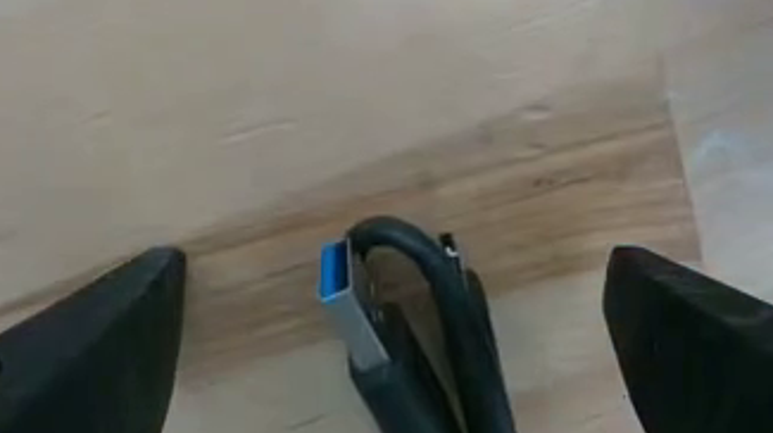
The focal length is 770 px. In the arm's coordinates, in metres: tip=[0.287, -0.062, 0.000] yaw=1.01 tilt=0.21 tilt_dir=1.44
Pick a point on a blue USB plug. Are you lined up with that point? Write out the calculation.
Blue USB plug: pixel (398, 358)
Where the gripper would land: (399, 279)
Gap right in the picture ≈ -0.003 m
Gap up in the picture ≈ -0.004 m
Picture right, in the arm's axes = (cos(yaw), sin(yaw)) = (cos(1.01), sin(1.01)) = (0.532, 0.847)
Picture up, in the arm's axes = (-sin(yaw), cos(yaw)) = (-0.847, 0.532)
Move = gap right × picture right + gap up × picture up = -0.003 × (0.532, 0.847) + (-0.004) × (-0.847, 0.532) = (0.002, -0.005) m
Goal = tip + move = (0.287, -0.062) + (0.002, -0.005) = (0.289, -0.067) m
Length of the move = √(0.002² + (-0.005)²) = 0.005 m
Lined up (within 0.02 m)? 0.005 < 0.02, so yes
